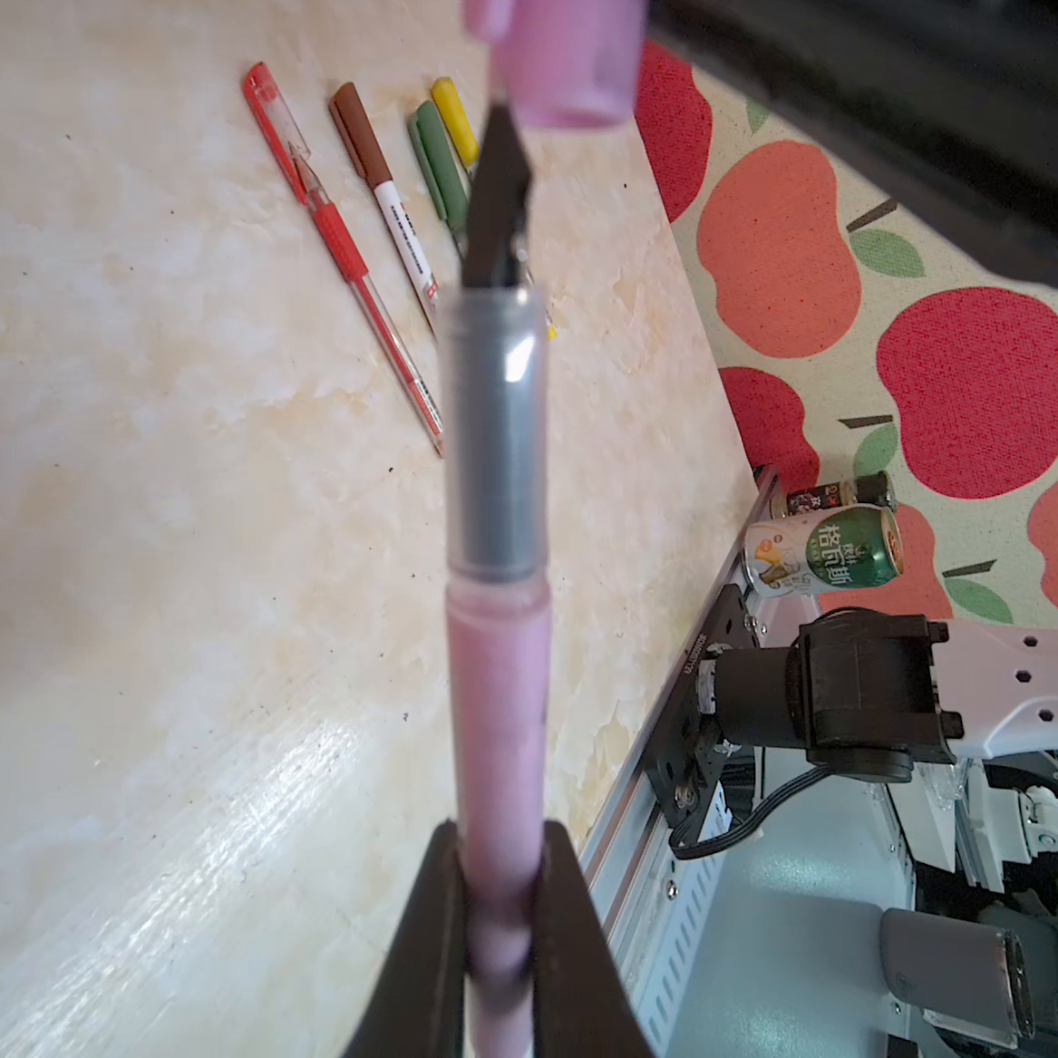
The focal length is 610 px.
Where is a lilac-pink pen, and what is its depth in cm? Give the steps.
Pixel: (505, 799)
Opposite edges: (449, 582), (547, 581)
Size in pixels = √((547 - 449)² + (582 - 581)²) = 98 px
True size ≈ 1.1 cm
Depth = focal length × true size / size in pixels = 610 × 1.1 / 98 = 6.8 cm
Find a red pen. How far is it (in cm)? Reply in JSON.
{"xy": [264, 96], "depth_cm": 24.5}
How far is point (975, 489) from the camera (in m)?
0.58
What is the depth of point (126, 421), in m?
0.19
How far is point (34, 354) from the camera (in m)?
0.18
